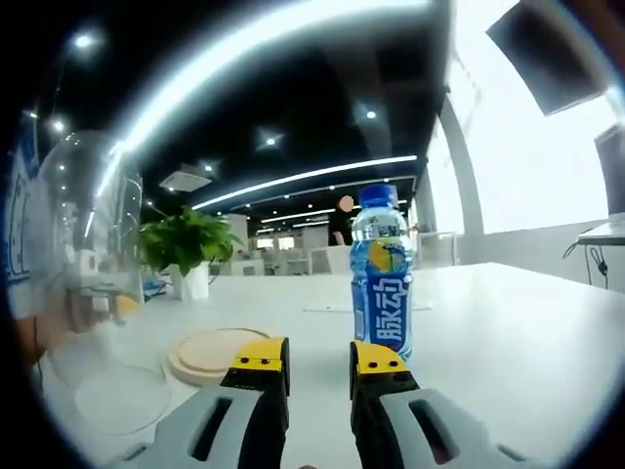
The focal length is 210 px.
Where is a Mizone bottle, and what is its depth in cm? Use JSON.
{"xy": [382, 276], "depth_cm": 19.3}
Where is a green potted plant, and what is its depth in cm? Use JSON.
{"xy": [188, 246], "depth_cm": 53.1}
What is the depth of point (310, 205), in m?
5.77
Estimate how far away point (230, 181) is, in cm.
401.7
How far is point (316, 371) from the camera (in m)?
0.20
